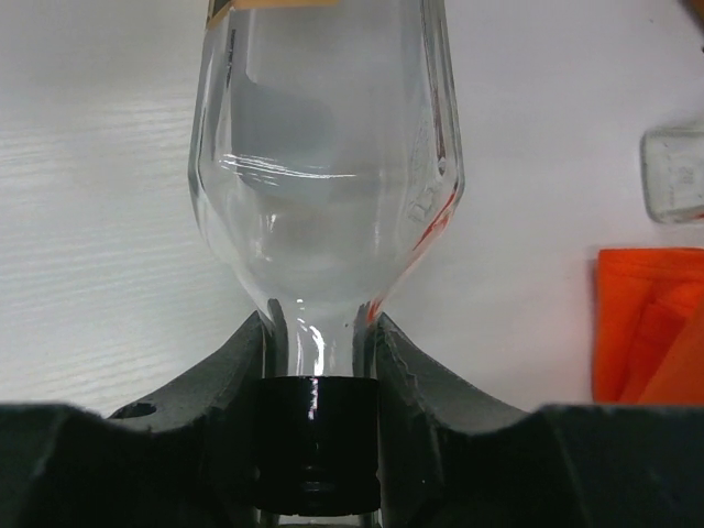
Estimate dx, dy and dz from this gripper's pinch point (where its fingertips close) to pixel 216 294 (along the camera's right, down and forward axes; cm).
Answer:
(-4.8, -0.4, 5.0)

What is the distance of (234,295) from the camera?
0.658 ft

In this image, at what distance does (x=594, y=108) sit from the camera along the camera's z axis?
25.8 centimetres

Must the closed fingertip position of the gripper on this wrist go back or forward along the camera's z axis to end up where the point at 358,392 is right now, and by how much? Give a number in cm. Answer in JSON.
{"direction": "back", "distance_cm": 3.8}

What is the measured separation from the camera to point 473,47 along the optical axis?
24.0 centimetres

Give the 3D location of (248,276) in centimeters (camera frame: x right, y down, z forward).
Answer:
(-3.1, 0.4, 13.8)

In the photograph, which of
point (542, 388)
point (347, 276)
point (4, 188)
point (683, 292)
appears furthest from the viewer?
point (683, 292)

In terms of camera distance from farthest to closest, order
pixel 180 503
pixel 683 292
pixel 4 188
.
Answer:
pixel 683 292 → pixel 4 188 → pixel 180 503

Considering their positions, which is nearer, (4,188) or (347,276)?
(347,276)

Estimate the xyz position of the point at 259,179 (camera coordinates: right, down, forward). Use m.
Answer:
(-0.026, -0.024, 0.133)

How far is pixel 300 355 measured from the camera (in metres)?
0.123

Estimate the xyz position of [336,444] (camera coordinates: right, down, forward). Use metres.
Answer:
(-0.004, 0.040, 0.105)

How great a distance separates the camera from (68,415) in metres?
0.037

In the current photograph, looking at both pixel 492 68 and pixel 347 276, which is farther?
pixel 492 68

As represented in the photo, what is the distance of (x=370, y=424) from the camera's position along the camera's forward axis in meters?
0.111

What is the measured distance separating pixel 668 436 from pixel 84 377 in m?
0.200

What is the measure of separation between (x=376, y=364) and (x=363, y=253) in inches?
1.19

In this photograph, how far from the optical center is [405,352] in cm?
10.6

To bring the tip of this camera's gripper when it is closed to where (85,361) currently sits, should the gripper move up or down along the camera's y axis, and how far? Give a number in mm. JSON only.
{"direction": "down", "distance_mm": 22}

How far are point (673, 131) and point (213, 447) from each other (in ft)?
0.980

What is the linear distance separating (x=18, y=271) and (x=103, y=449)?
0.175 meters

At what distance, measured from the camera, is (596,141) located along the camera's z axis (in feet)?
0.845

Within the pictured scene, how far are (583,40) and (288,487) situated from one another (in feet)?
0.877

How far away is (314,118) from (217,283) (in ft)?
0.309

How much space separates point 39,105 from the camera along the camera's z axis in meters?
0.183

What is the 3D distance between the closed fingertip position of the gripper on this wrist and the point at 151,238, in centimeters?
9.0

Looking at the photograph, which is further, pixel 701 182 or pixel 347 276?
pixel 701 182
